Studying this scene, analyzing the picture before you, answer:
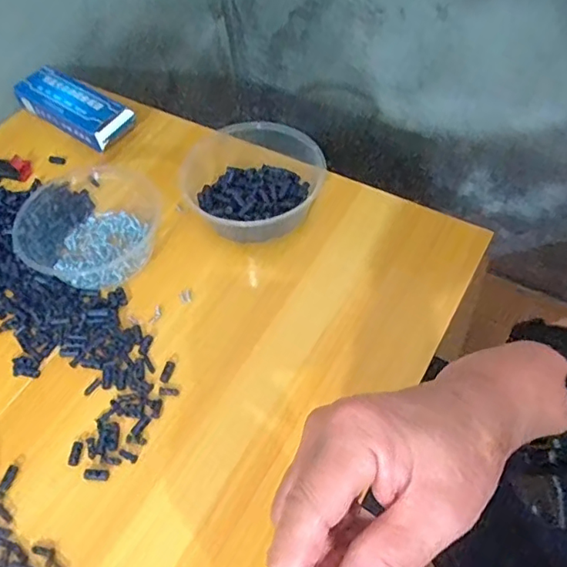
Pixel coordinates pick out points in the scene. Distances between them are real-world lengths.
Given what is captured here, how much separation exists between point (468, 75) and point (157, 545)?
750 millimetres

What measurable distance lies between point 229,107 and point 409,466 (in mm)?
926

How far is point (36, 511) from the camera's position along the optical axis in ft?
1.41

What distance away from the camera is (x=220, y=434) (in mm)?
458

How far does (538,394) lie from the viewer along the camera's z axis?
0.901 ft

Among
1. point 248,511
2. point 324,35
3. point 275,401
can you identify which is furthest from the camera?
point 324,35

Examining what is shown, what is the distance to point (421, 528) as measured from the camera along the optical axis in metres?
0.23

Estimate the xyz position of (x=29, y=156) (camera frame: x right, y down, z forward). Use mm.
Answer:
(-294, -147, 653)

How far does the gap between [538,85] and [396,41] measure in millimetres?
219

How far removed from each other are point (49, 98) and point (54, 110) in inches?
0.73

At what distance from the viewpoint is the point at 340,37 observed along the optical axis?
897 millimetres

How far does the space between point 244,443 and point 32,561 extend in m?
0.17

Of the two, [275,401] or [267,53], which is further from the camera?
[267,53]

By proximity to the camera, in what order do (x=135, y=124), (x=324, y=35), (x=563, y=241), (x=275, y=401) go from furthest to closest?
(x=563, y=241) → (x=324, y=35) → (x=135, y=124) → (x=275, y=401)

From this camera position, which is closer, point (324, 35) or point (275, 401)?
point (275, 401)

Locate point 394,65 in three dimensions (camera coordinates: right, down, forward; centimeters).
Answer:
(17.6, -34.4, 89.0)

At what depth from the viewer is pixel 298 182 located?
0.58 m

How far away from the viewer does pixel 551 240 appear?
1018 millimetres

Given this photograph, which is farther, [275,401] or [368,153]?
[368,153]

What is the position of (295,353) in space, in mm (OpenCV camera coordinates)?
(11, 63, 502)

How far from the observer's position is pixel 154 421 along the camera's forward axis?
0.47m

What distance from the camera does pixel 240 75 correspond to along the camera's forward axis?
103.4cm

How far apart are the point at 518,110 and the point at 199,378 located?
2.090 ft
